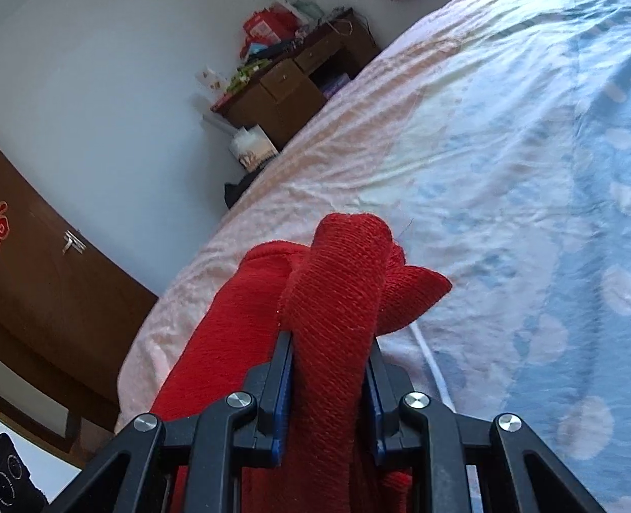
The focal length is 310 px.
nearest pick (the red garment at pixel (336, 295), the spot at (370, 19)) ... The red garment at pixel (336, 295)
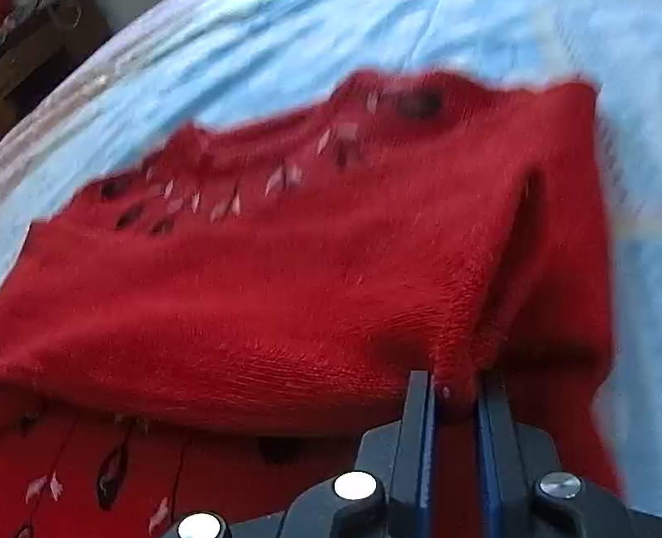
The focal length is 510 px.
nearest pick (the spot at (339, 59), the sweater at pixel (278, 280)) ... The sweater at pixel (278, 280)
